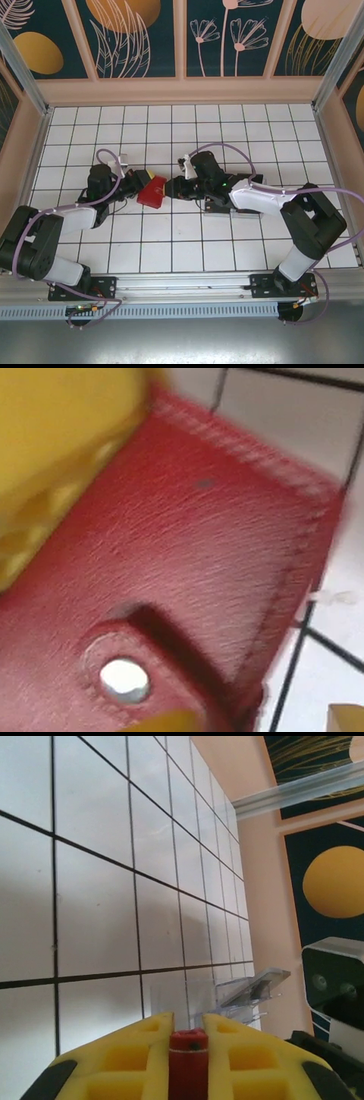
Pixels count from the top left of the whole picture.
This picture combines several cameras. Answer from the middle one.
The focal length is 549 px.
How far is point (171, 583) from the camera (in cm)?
10.1
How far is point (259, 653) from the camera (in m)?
0.094
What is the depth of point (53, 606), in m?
0.117
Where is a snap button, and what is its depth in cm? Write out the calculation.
Position in the image: (123, 678)
Edge pixels: (107, 663), (143, 699)
Apparent span = sqrt((143 - 107)**2 + (699 - 663)**2) = 51 px
Real span ~ 1.0 cm
Depth = focal length * real span / apparent span = 549 * 1.0 / 51 = 10.8 cm
